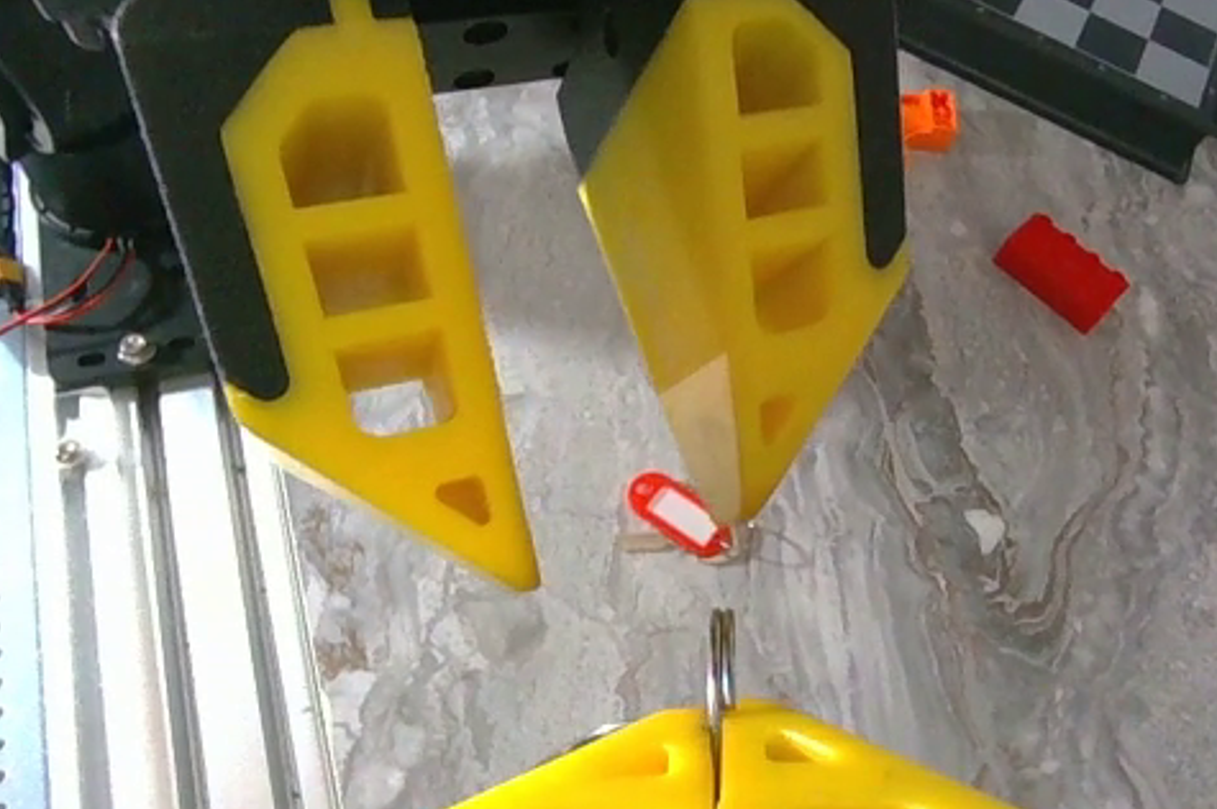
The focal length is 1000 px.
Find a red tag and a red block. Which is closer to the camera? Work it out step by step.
Red tag: at (657, 497), depth ≈ 43.4 cm
Red block: at (1044, 259), depth ≈ 52.5 cm
Depths: 43.4 < 52.5
Closer: red tag
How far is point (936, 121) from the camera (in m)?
0.57
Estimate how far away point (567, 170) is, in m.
0.53
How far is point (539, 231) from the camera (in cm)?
50.1
